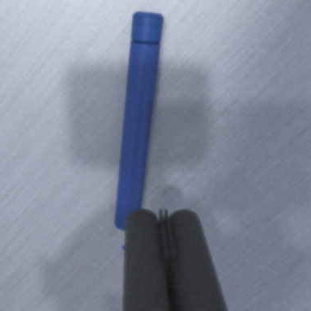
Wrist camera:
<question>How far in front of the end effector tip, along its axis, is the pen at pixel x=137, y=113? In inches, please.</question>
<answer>The forward distance from the fingertips along the gripper's pointing direction to the pen at pixel x=137, y=113 is 1.3 inches.</answer>
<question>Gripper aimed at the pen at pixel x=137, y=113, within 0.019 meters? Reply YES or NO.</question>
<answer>NO.</answer>
